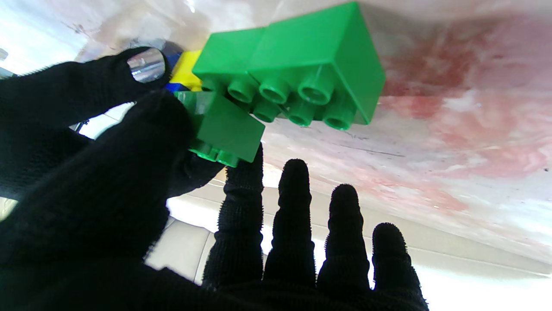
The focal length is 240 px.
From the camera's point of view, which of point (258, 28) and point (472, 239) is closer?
point (258, 28)

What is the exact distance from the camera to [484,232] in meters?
0.263

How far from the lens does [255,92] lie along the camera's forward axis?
0.292 feet

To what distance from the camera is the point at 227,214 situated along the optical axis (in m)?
0.130

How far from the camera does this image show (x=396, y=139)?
0.134 metres

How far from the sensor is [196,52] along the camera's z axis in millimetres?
115

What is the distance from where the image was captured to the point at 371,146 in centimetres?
15.4

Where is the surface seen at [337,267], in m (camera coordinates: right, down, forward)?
(0.031, 0.057, 0.124)

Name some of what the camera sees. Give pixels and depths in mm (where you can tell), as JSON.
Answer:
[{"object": "yellow brick", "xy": [185, 69]}, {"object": "smaller green brick", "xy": [225, 130], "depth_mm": 95}, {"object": "long green brick", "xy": [297, 73], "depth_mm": 68}]

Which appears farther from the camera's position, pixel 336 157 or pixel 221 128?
pixel 336 157

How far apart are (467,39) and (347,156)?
0.131 m

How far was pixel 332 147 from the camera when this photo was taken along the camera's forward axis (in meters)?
0.187

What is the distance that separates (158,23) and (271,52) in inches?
2.71

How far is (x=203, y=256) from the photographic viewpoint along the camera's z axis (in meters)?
0.512

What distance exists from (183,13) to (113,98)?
50 mm

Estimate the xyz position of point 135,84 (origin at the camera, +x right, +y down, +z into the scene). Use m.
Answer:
(-0.065, -0.034, 0.106)

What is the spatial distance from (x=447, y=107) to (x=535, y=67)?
3.0cm

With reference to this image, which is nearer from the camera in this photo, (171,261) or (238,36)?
(238,36)
